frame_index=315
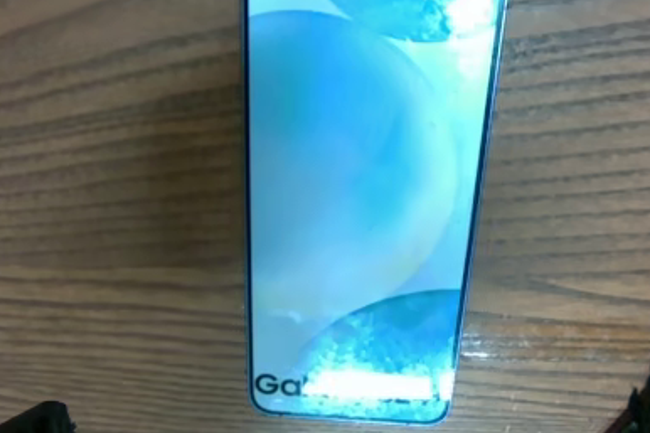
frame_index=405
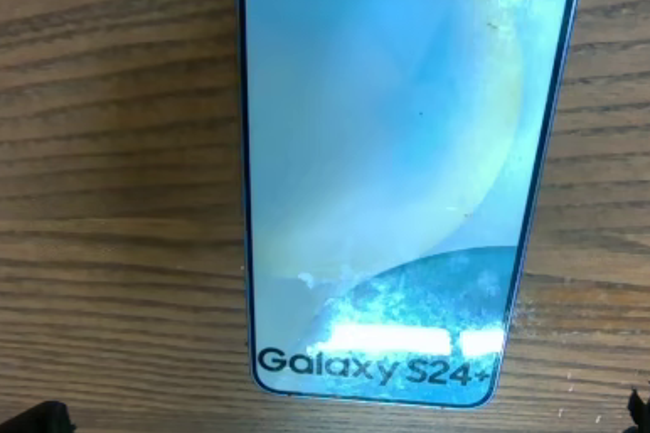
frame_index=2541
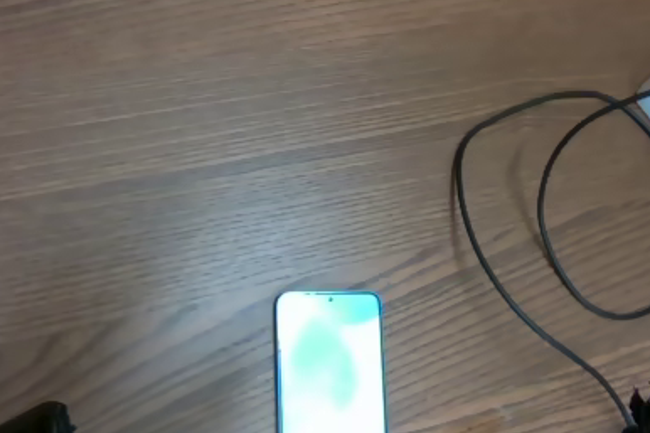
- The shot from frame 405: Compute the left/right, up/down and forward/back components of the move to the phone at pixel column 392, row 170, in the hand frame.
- 0.014 metres to the right, 0.026 metres up, 0.061 metres forward
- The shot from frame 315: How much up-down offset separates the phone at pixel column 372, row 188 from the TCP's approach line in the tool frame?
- 0.010 metres up
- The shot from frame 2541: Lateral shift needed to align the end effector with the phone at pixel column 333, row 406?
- 0.004 metres to the left
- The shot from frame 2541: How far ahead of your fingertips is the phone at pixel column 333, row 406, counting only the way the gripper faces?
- 0.213 metres
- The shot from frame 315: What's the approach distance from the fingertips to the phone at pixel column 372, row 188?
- 0.093 metres
